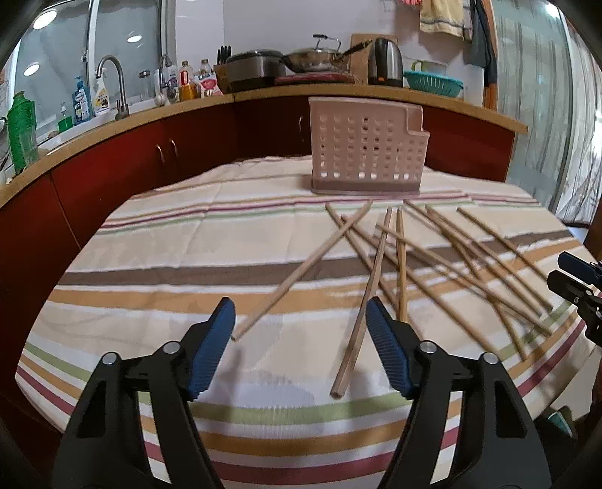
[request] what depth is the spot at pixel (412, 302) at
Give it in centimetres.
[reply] 18.0 centimetres
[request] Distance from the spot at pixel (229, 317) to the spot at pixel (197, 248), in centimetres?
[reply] 16.8 centimetres
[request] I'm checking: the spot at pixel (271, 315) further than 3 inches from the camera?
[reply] yes
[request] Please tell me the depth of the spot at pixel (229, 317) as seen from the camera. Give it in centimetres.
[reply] 11.0 centimetres
